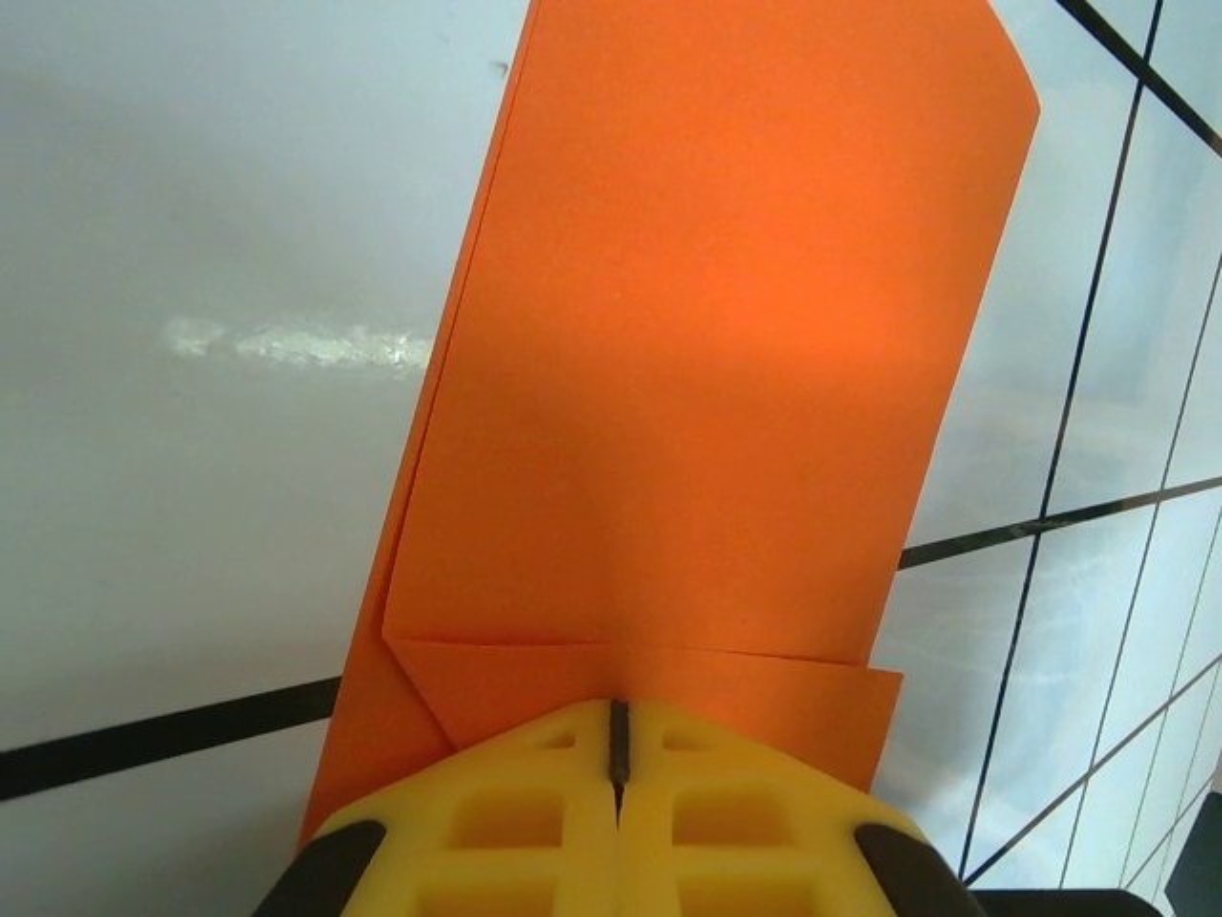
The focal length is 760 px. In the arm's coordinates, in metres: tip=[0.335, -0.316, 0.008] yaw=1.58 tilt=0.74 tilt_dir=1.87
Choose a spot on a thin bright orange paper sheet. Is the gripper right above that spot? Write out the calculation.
Thin bright orange paper sheet: at (707, 344)
Where the gripper would land: (608, 730)
Offset right in the image ~ 0.015 m
Offset up in the image ~ 0.048 m
Image right, in the arm's axes = (cos(yaw), sin(yaw)) = (cos(1.58), sin(1.58)) = (-0.009, 1.000)
Image up, in the arm's axes = (-sin(yaw), cos(yaw)) = (-1.000, -0.009)
Move = offset right * image right + offset up * image up = 0.015 * (-0.009, 1.000) + 0.048 * (-1.000, -0.009) = (-0.048, 0.015) m
Goal = tip + move = (0.335, -0.316) + (-0.048, 0.015) = (0.287, -0.301) m
Distance to move = sqrt((-0.048)**2 + 0.015**2) = 0.050 m
Lined up (within 0.02 m)? 0.050 >= 0.02, so no
